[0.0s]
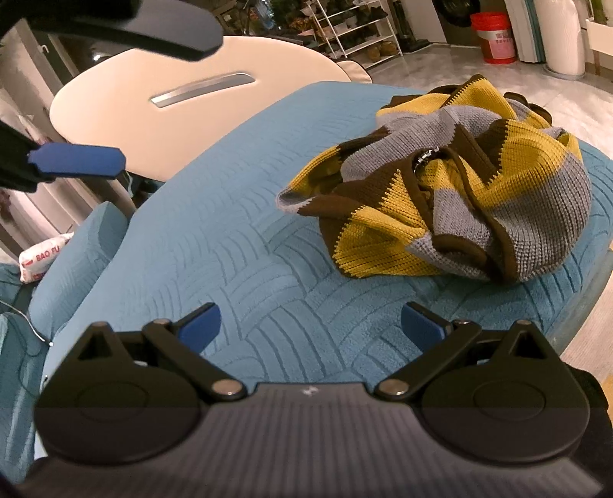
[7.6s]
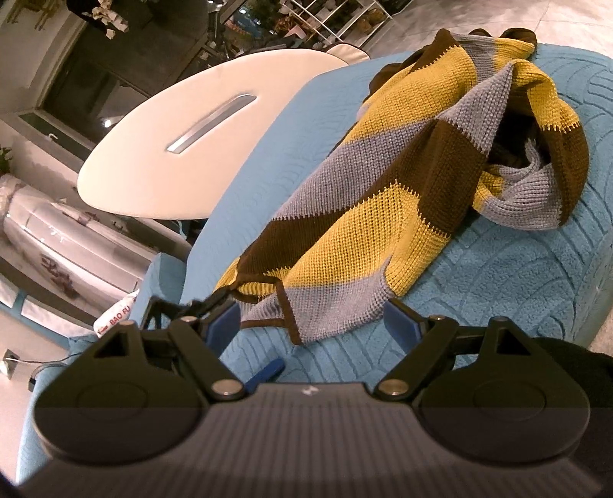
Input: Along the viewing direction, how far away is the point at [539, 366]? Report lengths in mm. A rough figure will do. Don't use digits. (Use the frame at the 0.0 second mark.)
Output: Fifty-one millimetres
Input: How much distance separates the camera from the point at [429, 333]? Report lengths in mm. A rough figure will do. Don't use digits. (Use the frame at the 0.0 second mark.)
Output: Ninety-seven millimetres
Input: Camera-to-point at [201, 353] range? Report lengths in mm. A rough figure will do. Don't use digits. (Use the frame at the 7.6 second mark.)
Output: Seventy-one millimetres
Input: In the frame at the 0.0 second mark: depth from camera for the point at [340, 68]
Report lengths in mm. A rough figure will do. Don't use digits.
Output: Nine hundred ninety-eight millimetres
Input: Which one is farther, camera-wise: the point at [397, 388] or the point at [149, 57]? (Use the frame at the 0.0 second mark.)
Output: The point at [149, 57]
